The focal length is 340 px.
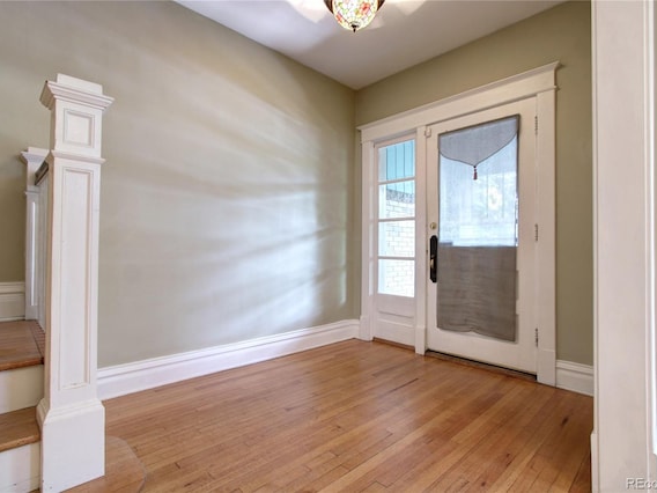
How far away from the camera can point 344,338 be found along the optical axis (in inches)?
141

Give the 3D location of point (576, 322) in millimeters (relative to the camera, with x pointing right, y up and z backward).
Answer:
(1686, -516, -2311)

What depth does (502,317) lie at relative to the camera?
8.68 ft

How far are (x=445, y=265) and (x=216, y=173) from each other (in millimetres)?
2052

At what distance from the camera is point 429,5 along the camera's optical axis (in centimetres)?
244

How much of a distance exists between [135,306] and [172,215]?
65 centimetres

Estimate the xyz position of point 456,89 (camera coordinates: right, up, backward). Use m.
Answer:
(1.11, 1.36, -2.95)

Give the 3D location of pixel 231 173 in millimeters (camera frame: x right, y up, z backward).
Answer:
(-774, 588, -2746)

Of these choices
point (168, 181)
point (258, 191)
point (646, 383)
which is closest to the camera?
point (646, 383)

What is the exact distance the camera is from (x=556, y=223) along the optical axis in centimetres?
240

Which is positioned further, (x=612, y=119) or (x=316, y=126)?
(x=316, y=126)

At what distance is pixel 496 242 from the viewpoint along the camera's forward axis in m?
2.68

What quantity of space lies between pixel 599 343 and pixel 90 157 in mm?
2067

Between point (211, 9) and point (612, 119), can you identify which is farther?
point (211, 9)

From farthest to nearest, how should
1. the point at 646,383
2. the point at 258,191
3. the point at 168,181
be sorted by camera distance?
the point at 258,191, the point at 168,181, the point at 646,383

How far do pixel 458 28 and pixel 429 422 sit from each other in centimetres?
285

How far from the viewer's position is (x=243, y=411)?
1.98 m

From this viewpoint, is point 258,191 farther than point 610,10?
Yes

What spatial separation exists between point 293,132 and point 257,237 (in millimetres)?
1071

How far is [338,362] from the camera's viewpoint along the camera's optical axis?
286cm

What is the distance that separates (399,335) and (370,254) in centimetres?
87

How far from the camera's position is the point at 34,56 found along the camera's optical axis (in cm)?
198

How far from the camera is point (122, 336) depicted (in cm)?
221
